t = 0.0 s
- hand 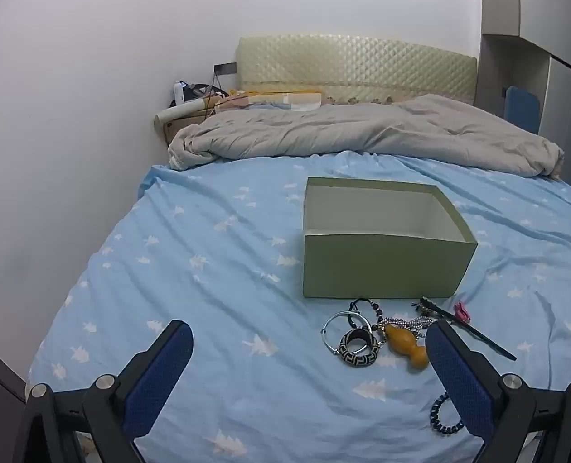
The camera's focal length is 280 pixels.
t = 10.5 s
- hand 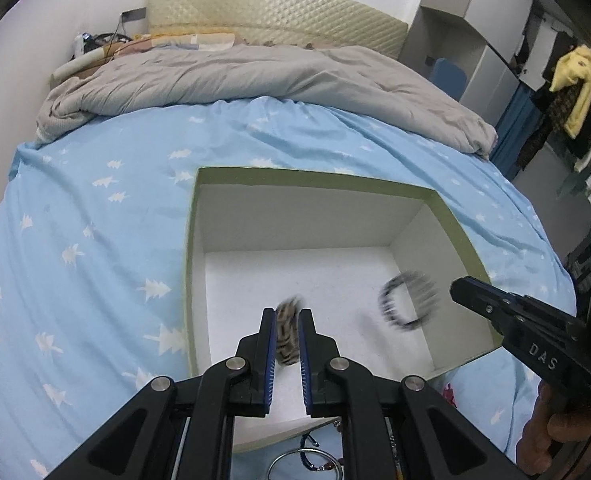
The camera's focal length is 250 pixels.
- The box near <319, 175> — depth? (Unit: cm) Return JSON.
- {"value_cm": 20}
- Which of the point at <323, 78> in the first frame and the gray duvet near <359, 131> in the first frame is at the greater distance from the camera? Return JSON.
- {"value": "point at <323, 78> in the first frame"}
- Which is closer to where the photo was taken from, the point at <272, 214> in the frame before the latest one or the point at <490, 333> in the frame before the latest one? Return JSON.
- {"value": "point at <490, 333> in the frame before the latest one"}
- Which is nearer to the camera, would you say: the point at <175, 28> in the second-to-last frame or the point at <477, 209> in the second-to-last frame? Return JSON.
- {"value": "point at <477, 209> in the second-to-last frame"}
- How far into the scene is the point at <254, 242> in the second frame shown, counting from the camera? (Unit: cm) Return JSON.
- {"value_cm": 25}
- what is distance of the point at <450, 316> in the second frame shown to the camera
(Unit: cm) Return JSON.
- {"value_cm": 22}
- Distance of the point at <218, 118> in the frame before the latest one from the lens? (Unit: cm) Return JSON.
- {"value_cm": 122}
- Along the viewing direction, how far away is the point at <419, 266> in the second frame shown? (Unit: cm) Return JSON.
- {"value_cm": 27}
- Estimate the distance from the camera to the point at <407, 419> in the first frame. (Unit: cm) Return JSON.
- {"value_cm": 23}
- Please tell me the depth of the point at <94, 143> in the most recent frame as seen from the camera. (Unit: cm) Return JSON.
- {"value_cm": 33}
